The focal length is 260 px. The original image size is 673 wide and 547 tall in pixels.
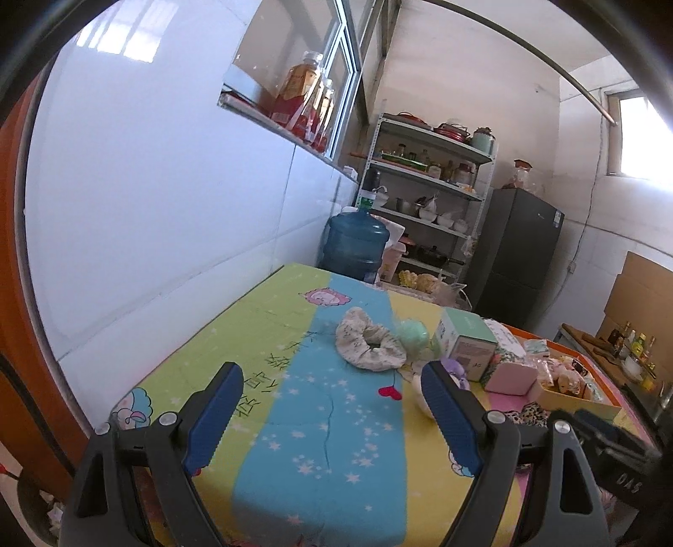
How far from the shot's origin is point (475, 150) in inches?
63.69

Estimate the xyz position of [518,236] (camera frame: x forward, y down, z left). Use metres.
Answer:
(1.609, -0.446, -1.445)

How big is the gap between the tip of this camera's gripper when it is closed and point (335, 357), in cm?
18.2

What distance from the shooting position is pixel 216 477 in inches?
5.27

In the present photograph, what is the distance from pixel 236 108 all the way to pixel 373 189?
2.833ft

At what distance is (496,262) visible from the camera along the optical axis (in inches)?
68.31

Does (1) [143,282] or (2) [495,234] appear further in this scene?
(2) [495,234]

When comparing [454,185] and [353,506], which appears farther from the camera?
[454,185]

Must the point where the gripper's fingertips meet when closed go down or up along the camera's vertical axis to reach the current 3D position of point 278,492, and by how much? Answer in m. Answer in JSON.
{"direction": "down", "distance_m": 0.105}

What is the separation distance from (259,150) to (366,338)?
0.30 m

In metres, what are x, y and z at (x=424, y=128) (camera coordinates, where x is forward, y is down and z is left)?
(1.657, -1.309, -0.718)

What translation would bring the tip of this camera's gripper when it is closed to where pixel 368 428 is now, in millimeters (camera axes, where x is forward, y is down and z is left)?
(84, 90, -32)

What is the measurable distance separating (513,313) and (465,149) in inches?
56.62

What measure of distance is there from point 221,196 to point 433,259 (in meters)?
2.04

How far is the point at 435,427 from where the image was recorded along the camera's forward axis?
22.7 cm

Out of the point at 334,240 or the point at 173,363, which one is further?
the point at 334,240

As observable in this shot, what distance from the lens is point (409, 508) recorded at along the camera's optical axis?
140mm

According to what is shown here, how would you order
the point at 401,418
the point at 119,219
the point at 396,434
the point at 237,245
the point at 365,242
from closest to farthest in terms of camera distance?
the point at 119,219
the point at 396,434
the point at 401,418
the point at 237,245
the point at 365,242

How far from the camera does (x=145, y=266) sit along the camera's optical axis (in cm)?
17.3

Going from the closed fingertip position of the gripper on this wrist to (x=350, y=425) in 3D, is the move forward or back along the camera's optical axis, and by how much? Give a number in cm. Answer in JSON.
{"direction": "forward", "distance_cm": 8.4}

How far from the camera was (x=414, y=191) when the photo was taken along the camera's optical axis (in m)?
2.09

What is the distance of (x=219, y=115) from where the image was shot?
0.20 m

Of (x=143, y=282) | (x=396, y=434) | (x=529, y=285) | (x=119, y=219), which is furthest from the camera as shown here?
(x=529, y=285)

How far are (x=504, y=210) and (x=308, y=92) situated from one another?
1.97m

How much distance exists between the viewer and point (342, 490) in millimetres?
151

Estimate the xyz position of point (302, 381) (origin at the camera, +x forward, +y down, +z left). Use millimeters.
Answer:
(256, 91, 32)

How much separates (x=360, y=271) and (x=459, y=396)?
101.3cm
